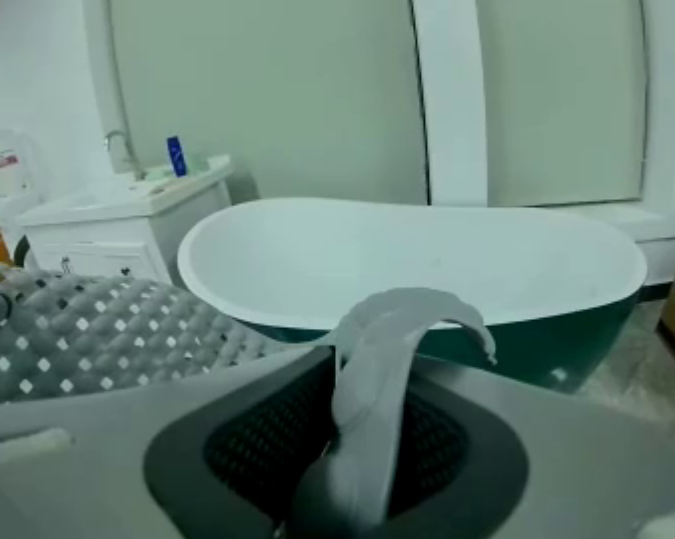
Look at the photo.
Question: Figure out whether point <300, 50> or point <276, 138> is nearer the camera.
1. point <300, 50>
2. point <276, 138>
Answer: 1. point <300, 50>

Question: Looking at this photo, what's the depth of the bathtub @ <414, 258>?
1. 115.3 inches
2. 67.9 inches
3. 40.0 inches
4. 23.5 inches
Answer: 3. 40.0 inches

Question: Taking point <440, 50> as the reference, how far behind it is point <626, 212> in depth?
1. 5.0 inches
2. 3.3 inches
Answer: 1. 5.0 inches

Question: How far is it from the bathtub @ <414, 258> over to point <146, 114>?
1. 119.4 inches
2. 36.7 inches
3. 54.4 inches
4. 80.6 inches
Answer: 3. 54.4 inches

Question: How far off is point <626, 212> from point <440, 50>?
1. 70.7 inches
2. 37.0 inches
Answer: 2. 37.0 inches

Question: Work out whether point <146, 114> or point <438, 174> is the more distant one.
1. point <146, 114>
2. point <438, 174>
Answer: 1. point <146, 114>

